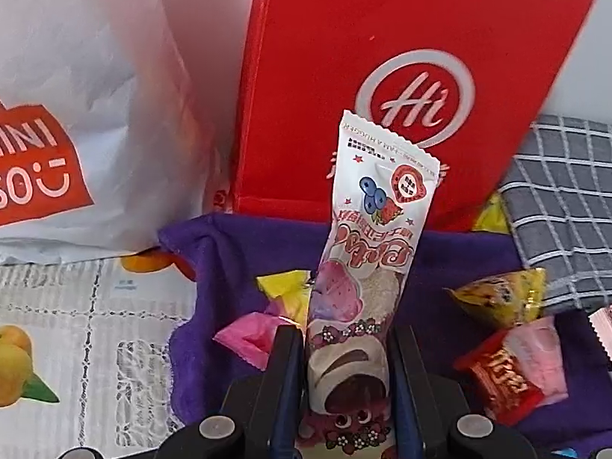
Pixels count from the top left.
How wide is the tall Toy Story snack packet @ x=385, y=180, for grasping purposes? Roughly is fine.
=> 2 cm
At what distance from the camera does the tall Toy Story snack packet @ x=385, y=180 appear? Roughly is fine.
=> 12 cm
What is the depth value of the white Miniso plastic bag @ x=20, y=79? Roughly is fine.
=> 19 cm
